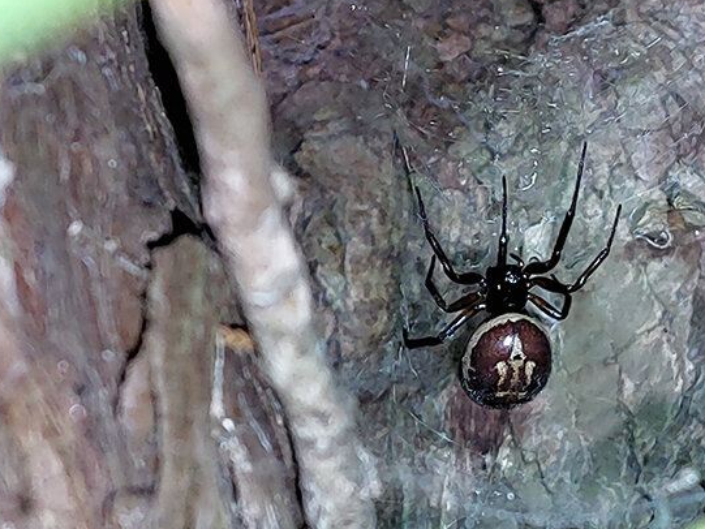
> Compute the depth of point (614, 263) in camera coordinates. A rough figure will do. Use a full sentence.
From the viewpoint of this photo, point (614, 263) is 13 centimetres away.
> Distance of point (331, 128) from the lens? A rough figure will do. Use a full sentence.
Point (331, 128) has a depth from the camera of 12 centimetres.
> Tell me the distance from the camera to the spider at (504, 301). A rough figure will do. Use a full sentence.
In this image, the depth of the spider at (504, 301) is roughly 14 centimetres.
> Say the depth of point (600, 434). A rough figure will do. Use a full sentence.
In this image, the depth of point (600, 434) is roughly 13 centimetres.
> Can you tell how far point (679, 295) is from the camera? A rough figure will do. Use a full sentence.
Measured from the camera, point (679, 295) is 13 centimetres away.
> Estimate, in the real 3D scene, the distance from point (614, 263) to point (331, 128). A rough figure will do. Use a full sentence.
The estimated distance from point (331, 128) to point (614, 263) is 3 centimetres.
